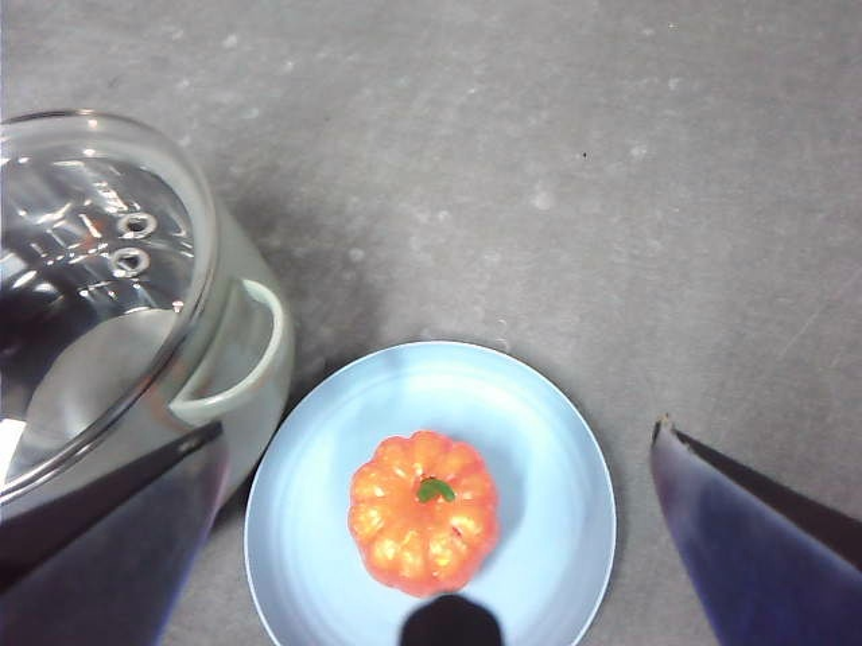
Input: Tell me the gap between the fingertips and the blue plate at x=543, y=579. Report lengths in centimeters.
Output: 23 centimeters
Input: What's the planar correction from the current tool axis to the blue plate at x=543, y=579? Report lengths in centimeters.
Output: 5 centimeters right; 17 centimeters down
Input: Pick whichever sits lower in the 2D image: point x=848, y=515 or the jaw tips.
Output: point x=848, y=515
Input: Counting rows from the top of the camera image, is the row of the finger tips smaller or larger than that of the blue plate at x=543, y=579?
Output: smaller
